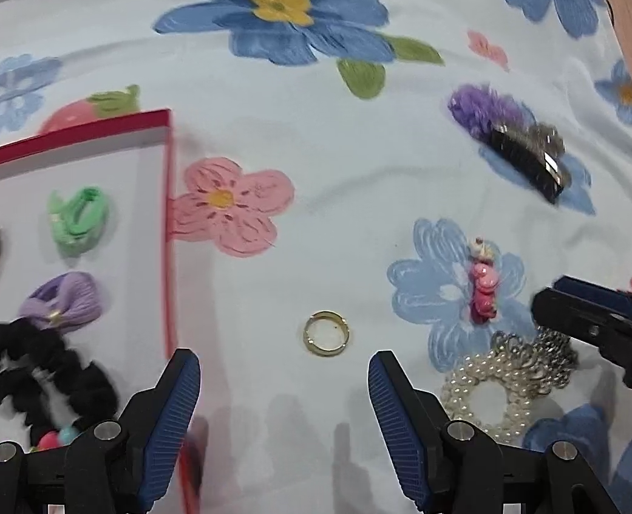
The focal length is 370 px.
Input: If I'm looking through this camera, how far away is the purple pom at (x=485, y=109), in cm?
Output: The depth is 31.6 cm.
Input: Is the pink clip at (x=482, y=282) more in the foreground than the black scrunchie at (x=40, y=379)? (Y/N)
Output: N
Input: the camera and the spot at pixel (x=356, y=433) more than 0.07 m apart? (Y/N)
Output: Y
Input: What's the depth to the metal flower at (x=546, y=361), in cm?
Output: Depth: 20.1 cm.
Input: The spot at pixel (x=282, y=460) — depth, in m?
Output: It's about 0.150 m away.
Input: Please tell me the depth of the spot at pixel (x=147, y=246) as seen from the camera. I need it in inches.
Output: I'd estimate 7.9 in.
